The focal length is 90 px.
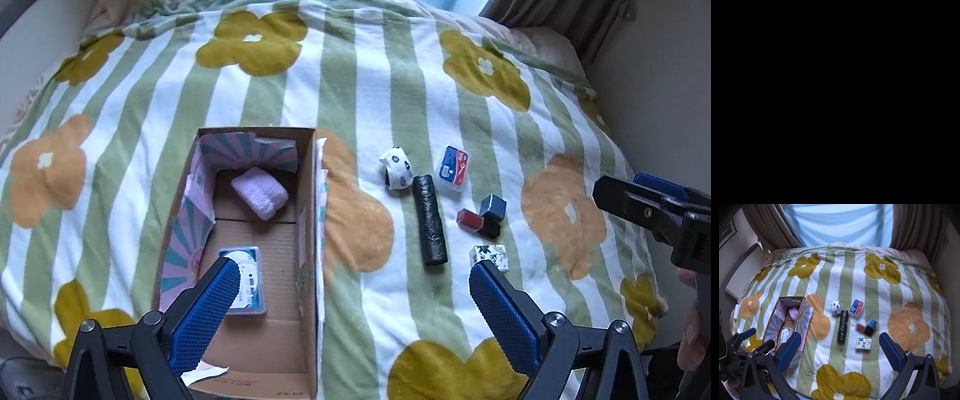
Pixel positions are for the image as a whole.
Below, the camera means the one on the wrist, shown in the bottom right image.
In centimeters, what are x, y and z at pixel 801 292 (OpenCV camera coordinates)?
(-23.0, -8.9, 52.3)

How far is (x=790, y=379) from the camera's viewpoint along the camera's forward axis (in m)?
0.285

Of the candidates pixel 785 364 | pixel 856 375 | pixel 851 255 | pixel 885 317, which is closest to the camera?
pixel 785 364

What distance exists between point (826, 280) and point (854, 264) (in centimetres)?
21.8

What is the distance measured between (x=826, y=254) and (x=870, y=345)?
661mm

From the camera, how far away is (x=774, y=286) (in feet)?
1.843

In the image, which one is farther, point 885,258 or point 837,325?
point 885,258

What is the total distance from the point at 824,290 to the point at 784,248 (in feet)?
2.888

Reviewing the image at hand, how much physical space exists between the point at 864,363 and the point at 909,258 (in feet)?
2.810

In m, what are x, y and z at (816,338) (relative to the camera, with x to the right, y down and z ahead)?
(-0.105, 0.146, 0.405)

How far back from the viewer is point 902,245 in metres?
0.554

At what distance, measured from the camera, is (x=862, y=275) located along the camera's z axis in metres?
0.486

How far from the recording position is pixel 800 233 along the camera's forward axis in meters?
0.763

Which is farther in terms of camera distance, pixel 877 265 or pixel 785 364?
pixel 877 265

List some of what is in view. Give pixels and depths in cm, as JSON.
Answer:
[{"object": "black plastic roll", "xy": [843, 327], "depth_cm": 39.5}]

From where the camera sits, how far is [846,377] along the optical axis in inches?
11.03

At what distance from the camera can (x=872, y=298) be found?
1.484ft

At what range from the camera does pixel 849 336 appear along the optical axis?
0.395 metres
